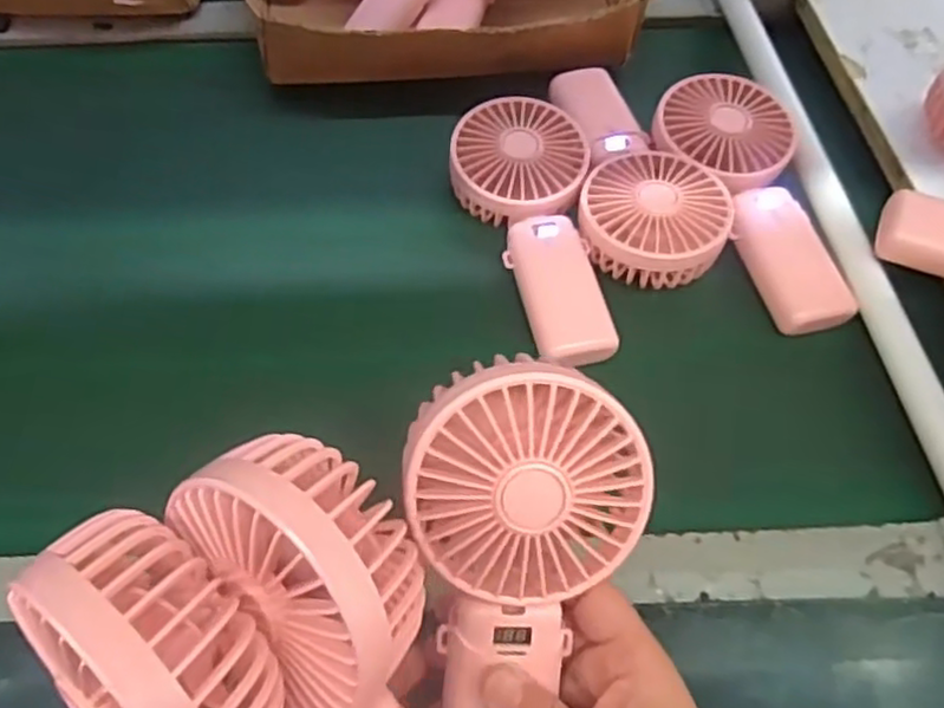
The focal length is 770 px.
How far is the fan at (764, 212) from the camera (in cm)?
49.1
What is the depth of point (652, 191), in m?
0.49
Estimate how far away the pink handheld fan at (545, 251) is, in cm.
48.3
